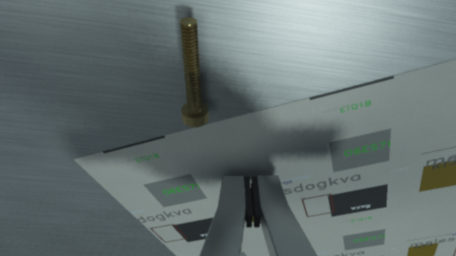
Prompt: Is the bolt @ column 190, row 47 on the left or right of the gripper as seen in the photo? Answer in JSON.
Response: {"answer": "left"}

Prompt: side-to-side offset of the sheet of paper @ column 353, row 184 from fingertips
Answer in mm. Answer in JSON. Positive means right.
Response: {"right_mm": 50}

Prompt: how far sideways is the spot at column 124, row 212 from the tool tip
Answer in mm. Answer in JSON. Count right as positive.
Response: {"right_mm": -64}

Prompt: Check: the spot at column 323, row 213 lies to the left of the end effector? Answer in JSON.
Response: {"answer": false}

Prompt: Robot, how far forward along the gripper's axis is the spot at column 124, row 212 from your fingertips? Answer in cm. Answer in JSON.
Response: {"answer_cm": 0.5}

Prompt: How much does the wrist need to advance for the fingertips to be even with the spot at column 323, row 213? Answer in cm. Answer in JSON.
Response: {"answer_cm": 0.5}

